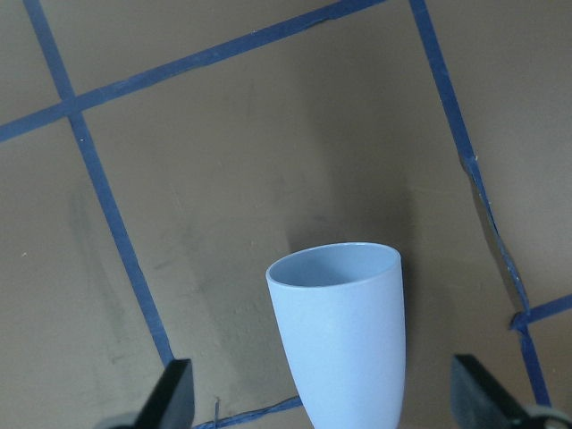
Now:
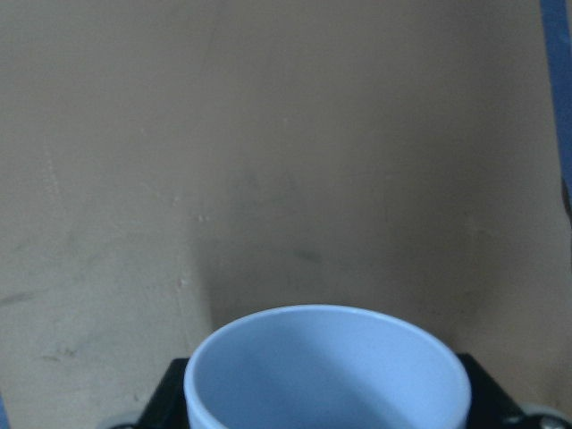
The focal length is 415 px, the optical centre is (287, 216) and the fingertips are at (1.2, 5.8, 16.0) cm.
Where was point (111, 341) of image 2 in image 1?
[217, 281]
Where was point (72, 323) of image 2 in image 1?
[195, 274]
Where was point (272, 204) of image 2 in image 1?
[294, 192]
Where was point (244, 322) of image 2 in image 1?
[289, 257]
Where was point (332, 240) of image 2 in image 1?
[331, 208]
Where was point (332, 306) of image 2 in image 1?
[336, 243]
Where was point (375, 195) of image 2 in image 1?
[351, 178]
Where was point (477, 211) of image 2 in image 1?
[410, 178]
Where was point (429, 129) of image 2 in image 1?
[375, 135]
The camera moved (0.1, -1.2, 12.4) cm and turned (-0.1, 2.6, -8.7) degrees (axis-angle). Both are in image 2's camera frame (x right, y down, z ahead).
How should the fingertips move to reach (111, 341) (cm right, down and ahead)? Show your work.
Same point in image 1: (217, 281)
Lens distortion: small
Corrected for the turn = (217, 281) rotated by (0.1, -2.6, 8.7) degrees = (188, 268)
Shift in x = 188 - 111 = 77 px
Pixels from centre = 188 - 287 = -99 px
Depth = (focal length * move right - pixels from centre * move ahead) / shift = (415 * 0.1 - (-99) * 12.4) / 77 = (41.5 - (-1227.6)) / 77 = 1269.1 / 77 = 16.5 cm
Right of the camera = (x - centre x) * depth / focal length = (111 - 287) * 16.5 / 415 = -7.0 cm
Down from the camera = (y - centre y) * depth / focal length = (341 - 216) * 16.5 / 415 = 5.0 cm
Offset = (right, down, depth) - fingertips = (-7.0, 5.0, 16.5) - (1.2, 5.8, 16.0) = (-8.2, -0.8, 0.5) cm
Between the fingers? no
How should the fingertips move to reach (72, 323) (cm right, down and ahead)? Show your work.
Same point in image 1: (195, 274)
Lens distortion: small
Corrected for the turn = (195, 274) rotated by (0.1, -2.6, 8.7) degrees = (167, 258)
Shift in x = 167 - 72 = 95 px
Pixels from centre = 167 - 287 = -120 px
Depth = (focal length * move right - pixels from centre * move ahead) / shift = (415 * 0.1 - (-120) * 12.4) / 95 = (41.5 - (-1488)) / 95 = 1529.5 / 95 = 16.1 cm
Right of the camera = (x - centre x) * depth / focal length = (72 - 287) * 16.1 / 415 = -8.3 cm
Down from the camera = (y - centre y) * depth / focal length = (323 - 216) * 16.1 / 415 = 4.2 cm
Offset = (right, down, depth) - fingertips = (-8.3, 4.2, 16.1) - (1.2, 5.8, 16.0) = (-9.5, -1.6, 0.1) cm
Between the fingers? no
